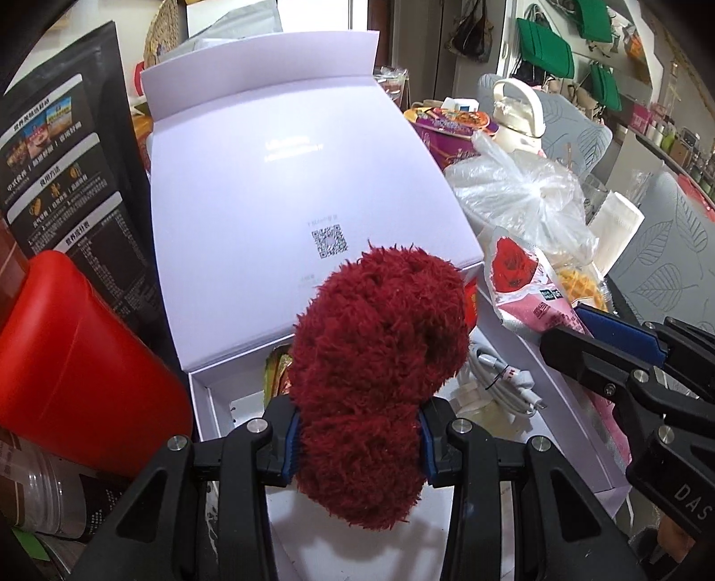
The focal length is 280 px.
**Question:** If you measured from the camera, how much farther would pixel (222, 88) be than the fuzzy red toy near (380, 362)? Answer in metres. No need to be exact. Leave out the unit.
**Answer:** 0.10

**Question:** So how far is pixel (346, 242) from the open white box near (312, 178)? Answer in metres. No need to be exact. Leave out the unit.
**Answer:** 0.05

**Question:** Depth to pixel (303, 82), please. Answer in metres. No need to be exact. Leave out the unit.
**Answer:** 0.19

**Question:** What distance is there between pixel (523, 392) and pixel (287, 463)? Answer in metres. No need to be exact. Leave out the unit.
**Answer:** 0.17

